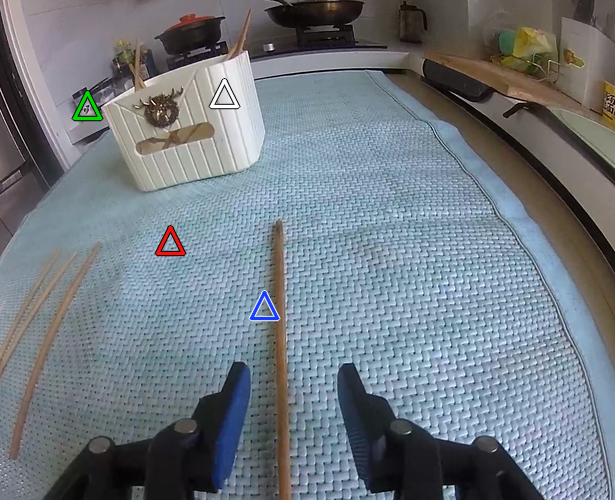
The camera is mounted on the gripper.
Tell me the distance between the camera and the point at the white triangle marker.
roughly 25.2 cm

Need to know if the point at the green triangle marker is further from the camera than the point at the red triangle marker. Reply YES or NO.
YES

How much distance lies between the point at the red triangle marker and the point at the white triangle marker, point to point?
roughly 15.1 cm

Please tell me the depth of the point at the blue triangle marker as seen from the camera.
roughly 18.5 cm

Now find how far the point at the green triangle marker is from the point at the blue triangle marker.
roughly 99.5 cm

